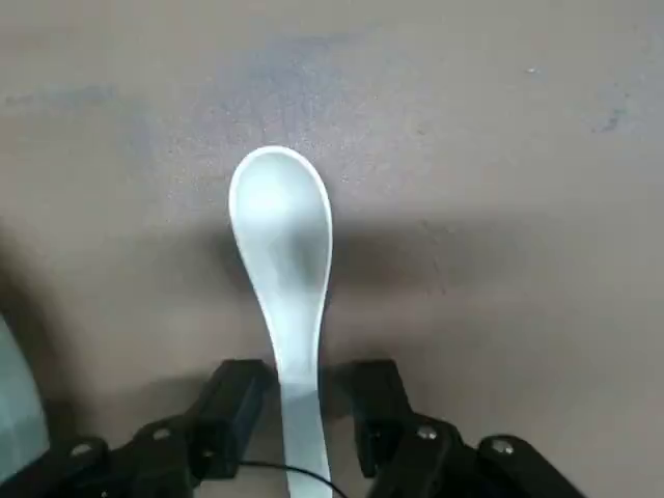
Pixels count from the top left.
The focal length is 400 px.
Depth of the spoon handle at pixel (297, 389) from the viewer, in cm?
15.6 cm
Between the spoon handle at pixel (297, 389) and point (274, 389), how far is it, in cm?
1.2 cm
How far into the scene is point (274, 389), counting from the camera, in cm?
16.3 cm
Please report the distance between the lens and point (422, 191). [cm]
15.4 cm
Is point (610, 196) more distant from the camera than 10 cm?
Yes
